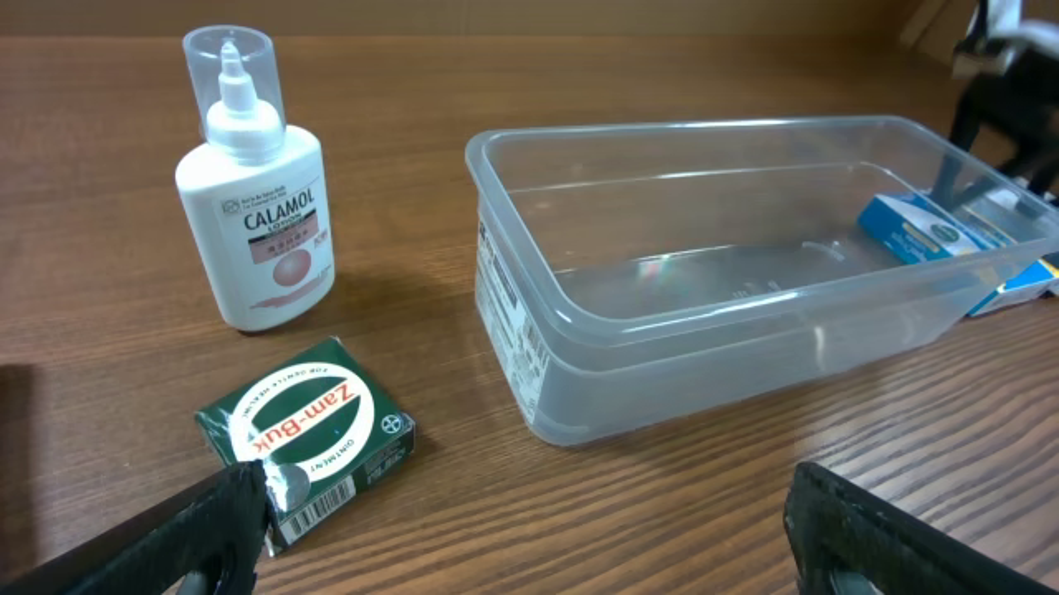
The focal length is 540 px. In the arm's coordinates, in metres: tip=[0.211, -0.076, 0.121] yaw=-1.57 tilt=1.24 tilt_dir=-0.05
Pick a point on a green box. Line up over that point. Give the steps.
Green box: pixel (308, 433)
Going straight down, the gripper lands: below the picture
Error right in the picture ~ -0.072 m
Error up in the picture ~ 0.068 m
Picture right, in the arm's axes = (cos(yaw), sin(yaw)) = (cos(-1.57), sin(-1.57)) = (0.001, -1.000)
Picture up, in the arm's axes = (-sin(yaw), cos(yaw)) = (1.000, 0.001)
Move = error right * picture right + error up * picture up = -0.072 * (0.001, -1.000) + 0.068 * (1.000, 0.001) = (0.068, 0.072) m
Target = tip + move = (0.211, -0.076) + (0.068, 0.072) = (0.279, -0.004) m
Distance to move = sqrt(0.068**2 + 0.072**2) = 0.099 m
Lined up to begin with (within 0.02 m)? 0.099 >= 0.02, so no
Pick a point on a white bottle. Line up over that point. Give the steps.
White bottle: pixel (257, 197)
Going straight down, the gripper lands: below the picture
Error right in the picture ~ -0.107 m
Error up in the picture ~ 0.141 m
Picture right, in the arm's axes = (cos(yaw), sin(yaw)) = (cos(-1.57), sin(-1.57)) = (0.001, -1.000)
Picture up, in the arm's axes = (-sin(yaw), cos(yaw)) = (1.000, 0.001)
Move = error right * picture right + error up * picture up = -0.107 * (0.001, -1.000) + 0.141 * (1.000, 0.001) = (0.141, 0.107) m
Target = tip + move = (0.211, -0.076) + (0.141, 0.107) = (0.352, 0.031) m
Distance to move = sqrt(0.141**2 + 0.107**2) = 0.177 m
Lined up to begin with (within 0.02 m)? 0.177 >= 0.02, so no
